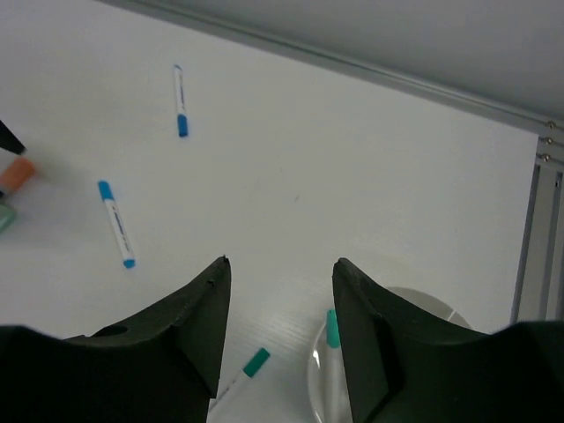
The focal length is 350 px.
Question: gripper has to go right for the pen at column 104, row 189? (yes/no)
Answer: no

Question: Check: the blue cap at column 182, row 121 lies to the left of the end effector? (yes/no)
Answer: yes

Question: I need the approach-axis distance from the fingertips to the pen at column 104, row 189.
Answer: 9 inches

